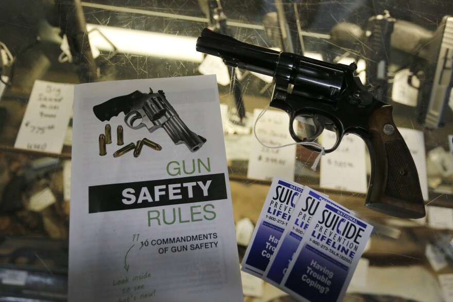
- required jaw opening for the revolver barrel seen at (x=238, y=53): 1.0 in
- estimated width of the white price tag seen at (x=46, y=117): 1.8 in
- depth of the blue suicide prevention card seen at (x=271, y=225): 16.2 in
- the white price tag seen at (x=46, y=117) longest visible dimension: 2.9 in
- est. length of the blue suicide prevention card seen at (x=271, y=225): 3.7 in
